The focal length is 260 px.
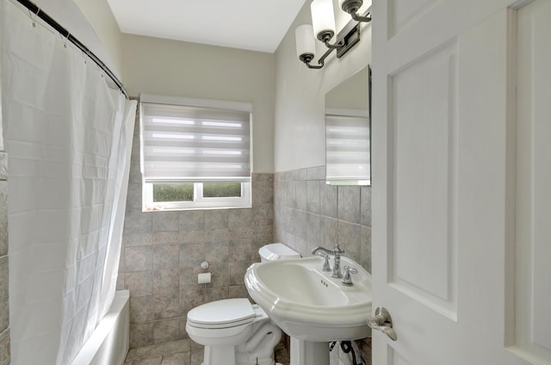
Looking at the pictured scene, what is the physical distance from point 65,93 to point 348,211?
1.30 metres

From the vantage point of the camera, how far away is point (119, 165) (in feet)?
5.91

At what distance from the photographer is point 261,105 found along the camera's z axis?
238 centimetres

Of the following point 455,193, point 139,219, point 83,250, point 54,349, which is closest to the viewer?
point 455,193

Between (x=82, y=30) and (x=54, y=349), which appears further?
(x=82, y=30)

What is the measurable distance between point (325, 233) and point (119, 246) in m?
1.45

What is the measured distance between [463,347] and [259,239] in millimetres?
1919

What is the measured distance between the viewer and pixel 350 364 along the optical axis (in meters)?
1.21

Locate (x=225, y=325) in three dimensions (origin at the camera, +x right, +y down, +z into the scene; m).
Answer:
(-0.30, 0.87, 1.59)

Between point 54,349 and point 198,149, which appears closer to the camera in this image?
point 54,349

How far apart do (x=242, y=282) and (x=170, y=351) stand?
731 millimetres

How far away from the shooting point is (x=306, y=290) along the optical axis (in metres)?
1.28

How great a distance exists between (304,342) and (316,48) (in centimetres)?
156

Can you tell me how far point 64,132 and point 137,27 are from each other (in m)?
1.38

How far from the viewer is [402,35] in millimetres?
655

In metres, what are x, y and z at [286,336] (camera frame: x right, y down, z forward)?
(0.09, 1.21, 2.08)

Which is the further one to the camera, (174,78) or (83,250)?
(174,78)

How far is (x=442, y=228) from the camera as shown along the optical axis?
55 cm

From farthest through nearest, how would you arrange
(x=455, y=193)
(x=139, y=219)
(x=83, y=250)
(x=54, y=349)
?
1. (x=139, y=219)
2. (x=83, y=250)
3. (x=54, y=349)
4. (x=455, y=193)

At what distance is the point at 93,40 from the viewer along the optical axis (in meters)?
1.47

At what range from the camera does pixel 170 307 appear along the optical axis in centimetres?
213

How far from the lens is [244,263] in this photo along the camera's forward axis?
2.30 m

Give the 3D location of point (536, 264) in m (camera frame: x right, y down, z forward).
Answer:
(0.40, 0.13, 0.40)
